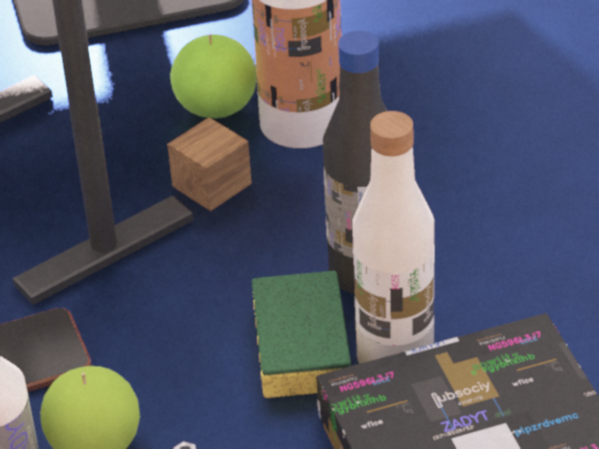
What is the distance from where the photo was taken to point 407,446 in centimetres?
139.5

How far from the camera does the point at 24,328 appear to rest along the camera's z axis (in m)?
1.555

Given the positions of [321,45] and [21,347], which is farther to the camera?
[321,45]

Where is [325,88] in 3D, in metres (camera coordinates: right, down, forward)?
(0.022, -0.118, 1.687)

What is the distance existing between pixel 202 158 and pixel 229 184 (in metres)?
0.040

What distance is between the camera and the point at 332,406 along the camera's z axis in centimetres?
142.7

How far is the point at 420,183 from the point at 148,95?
27.9cm

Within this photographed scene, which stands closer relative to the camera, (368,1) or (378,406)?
(378,406)

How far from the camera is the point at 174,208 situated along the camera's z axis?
165.1 centimetres

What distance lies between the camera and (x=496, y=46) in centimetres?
182.1

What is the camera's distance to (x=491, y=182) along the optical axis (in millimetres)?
1676

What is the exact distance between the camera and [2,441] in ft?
4.566

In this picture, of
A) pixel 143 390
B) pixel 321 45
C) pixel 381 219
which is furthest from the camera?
pixel 321 45

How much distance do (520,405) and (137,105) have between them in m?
0.532

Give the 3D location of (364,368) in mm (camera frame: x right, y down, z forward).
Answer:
(49, 107, 1455)

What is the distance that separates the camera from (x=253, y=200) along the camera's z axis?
1672 millimetres

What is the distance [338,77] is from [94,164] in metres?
0.257

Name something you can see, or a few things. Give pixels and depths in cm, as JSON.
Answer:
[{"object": "sponge", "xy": [299, 331], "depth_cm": 150.7}, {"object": "cube", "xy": [210, 164], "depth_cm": 163.5}]
